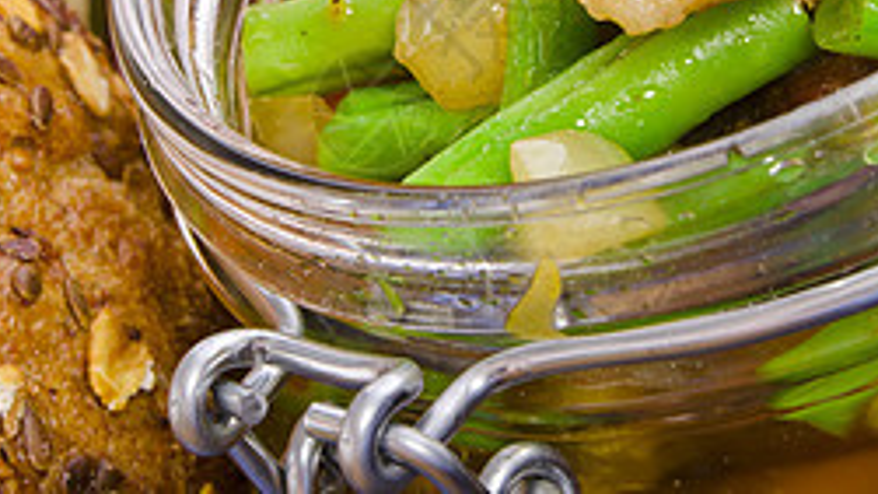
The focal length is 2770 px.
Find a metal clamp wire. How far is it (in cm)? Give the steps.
Pixel: (211, 383)
Endpoints: (190, 450), (253, 331)
Apparent span = √((253 − 190)² + (450 − 331)²) = 135 px
Actual span ≈ 1.1 cm
Distance = focal length × actual span / apparent span = 2770 × 1.1 / 135 = 22.6 cm
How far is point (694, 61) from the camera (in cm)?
23.1
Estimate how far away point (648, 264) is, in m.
0.222
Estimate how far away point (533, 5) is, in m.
0.242
